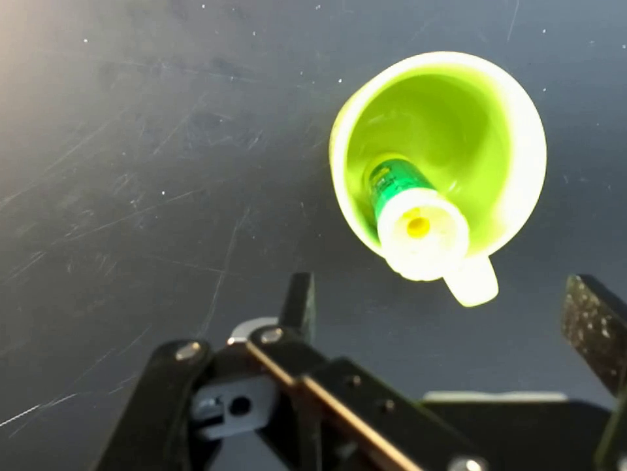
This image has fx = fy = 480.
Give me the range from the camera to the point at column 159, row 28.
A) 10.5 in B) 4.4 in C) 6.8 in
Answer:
A
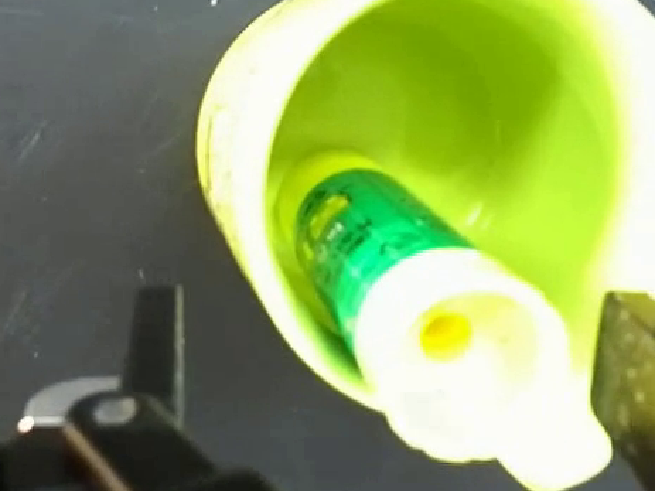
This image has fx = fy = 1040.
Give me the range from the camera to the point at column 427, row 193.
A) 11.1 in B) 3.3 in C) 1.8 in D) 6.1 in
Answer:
A
